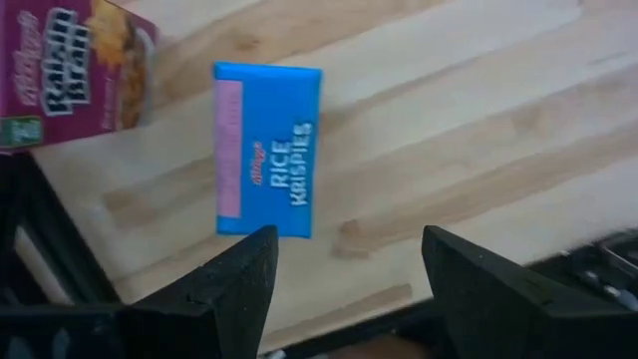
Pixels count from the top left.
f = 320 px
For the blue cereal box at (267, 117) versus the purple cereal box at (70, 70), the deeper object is the purple cereal box.
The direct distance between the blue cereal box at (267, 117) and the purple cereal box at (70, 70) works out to 10.6 centimeters.
